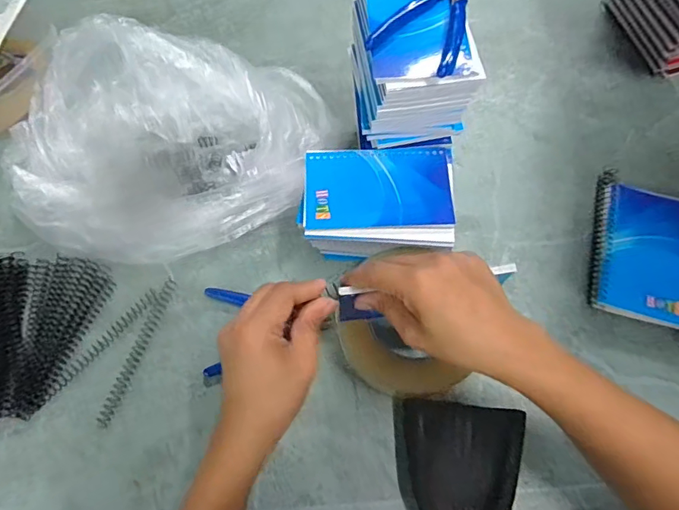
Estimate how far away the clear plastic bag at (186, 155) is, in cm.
48.6
